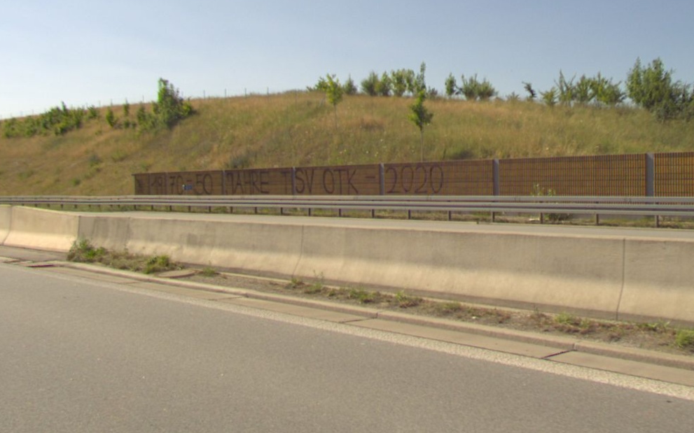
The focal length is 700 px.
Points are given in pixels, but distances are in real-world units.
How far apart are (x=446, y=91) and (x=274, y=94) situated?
2473 cm

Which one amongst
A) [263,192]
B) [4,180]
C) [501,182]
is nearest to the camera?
[501,182]

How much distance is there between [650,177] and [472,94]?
36996mm

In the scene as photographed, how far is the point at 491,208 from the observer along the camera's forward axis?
79.0 feet

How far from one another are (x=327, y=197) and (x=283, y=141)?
19705mm

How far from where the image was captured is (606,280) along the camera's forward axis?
23.1ft

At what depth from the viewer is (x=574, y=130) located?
38443 mm

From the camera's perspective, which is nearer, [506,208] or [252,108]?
[506,208]

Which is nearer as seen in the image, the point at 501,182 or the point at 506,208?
the point at 506,208

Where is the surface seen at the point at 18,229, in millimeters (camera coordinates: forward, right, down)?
(18296, -8094, 283)

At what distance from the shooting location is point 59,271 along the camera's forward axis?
1332cm

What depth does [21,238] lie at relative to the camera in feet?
59.0

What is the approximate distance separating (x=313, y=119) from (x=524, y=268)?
146 feet

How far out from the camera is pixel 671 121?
39702 mm

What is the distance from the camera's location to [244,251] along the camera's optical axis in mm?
11457

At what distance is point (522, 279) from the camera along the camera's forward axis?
7670 millimetres

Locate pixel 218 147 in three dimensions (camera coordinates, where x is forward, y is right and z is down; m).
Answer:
(54.75, -9.78, -5.15)

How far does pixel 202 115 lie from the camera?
6654 centimetres

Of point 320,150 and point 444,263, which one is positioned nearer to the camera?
point 444,263

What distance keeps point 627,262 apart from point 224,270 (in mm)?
6749

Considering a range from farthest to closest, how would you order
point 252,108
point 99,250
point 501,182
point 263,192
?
1. point 252,108
2. point 263,192
3. point 501,182
4. point 99,250

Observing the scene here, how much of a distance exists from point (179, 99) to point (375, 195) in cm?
4298

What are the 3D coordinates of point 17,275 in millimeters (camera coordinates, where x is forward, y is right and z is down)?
(12646, -5582, 972)
